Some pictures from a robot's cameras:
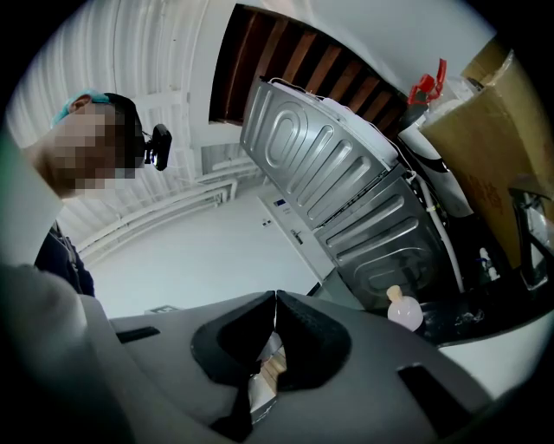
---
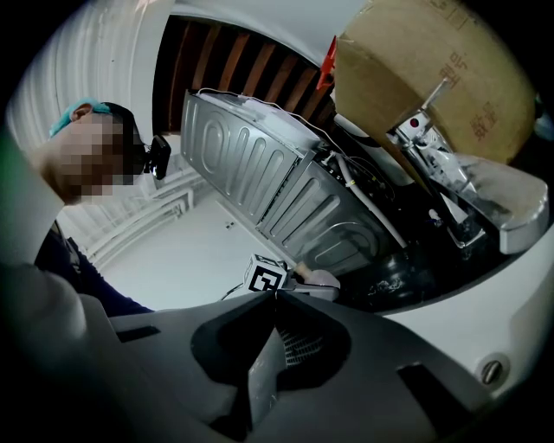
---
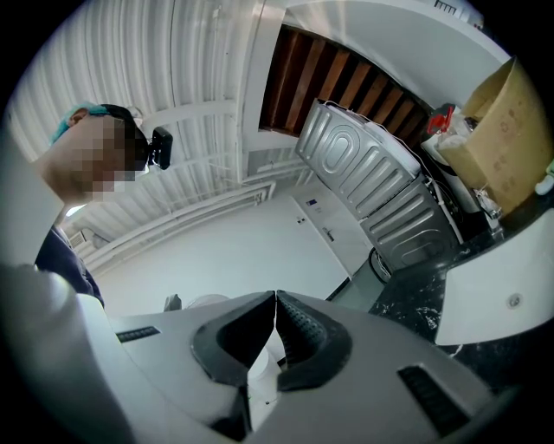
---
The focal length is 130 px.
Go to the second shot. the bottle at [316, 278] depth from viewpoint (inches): 10.7
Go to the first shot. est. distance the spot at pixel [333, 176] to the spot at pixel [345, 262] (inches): 16.8
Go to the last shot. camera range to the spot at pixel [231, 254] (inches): 77.0
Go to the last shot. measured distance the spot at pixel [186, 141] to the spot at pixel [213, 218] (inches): 51.2
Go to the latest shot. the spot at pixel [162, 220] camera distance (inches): 60.2
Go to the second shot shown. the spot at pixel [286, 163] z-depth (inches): 18.6
